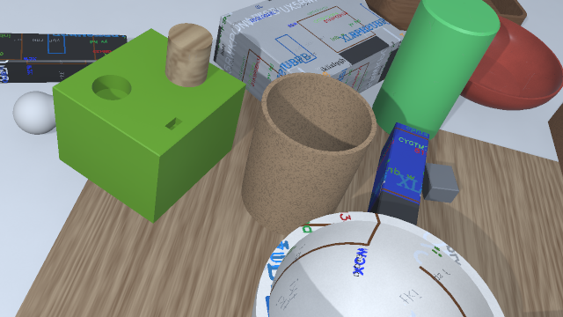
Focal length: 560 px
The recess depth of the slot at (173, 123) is 0.4 centimeters.
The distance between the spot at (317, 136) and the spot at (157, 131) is 9.5 centimeters.
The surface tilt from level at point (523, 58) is 46 deg.
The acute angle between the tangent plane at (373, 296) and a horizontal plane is 45 deg.
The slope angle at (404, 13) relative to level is 90 deg.
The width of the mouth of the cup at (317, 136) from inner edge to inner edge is 5.2 centimeters.
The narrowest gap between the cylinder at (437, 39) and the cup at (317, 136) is 6.5 centimeters.
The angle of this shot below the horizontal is 46 deg.
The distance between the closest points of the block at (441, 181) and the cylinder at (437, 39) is 2.7 centimeters.
